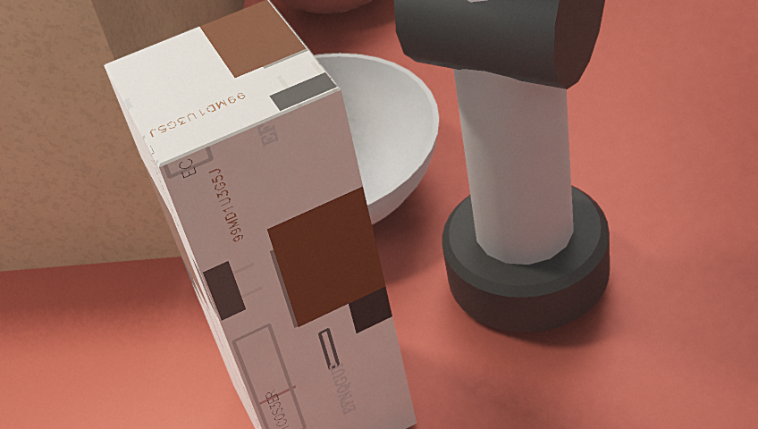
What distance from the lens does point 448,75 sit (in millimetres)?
728

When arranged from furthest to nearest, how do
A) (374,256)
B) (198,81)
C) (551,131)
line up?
1. (551,131)
2. (374,256)
3. (198,81)

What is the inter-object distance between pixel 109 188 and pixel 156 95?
211 millimetres

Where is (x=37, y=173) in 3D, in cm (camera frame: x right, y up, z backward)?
(-18.3, 2.2, -60.6)

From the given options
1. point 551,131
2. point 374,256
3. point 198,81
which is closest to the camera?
point 198,81

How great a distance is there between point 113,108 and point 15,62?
0.051m

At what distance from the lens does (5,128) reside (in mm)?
584

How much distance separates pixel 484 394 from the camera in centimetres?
54.8

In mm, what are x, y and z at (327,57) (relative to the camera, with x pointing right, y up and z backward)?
(-31, 95, -684)

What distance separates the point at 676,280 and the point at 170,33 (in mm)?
309

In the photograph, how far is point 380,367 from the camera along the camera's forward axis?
503mm

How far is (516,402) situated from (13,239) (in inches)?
11.84

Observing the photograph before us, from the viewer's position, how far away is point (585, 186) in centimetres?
63.8

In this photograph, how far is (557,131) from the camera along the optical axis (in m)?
0.507

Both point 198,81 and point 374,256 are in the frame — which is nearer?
point 198,81

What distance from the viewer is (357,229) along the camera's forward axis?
0.445 metres

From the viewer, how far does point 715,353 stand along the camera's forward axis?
544 mm

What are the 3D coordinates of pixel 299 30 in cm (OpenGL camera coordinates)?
(-5.5, 12.8, -78.9)

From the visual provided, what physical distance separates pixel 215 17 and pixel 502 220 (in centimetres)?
29.5

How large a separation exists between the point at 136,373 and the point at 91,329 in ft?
0.148

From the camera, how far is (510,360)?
560 mm
